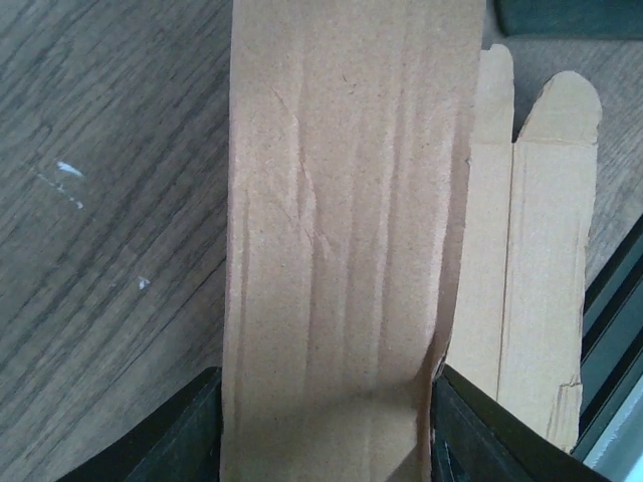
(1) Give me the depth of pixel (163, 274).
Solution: ~194 mm
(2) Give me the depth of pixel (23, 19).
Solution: ~180 mm
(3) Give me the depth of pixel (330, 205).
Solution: ~80 mm
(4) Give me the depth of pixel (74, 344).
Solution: ~187 mm
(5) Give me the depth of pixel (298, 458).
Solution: ~80 mm
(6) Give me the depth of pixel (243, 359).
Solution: ~78 mm
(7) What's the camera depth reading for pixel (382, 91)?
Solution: ~79 mm
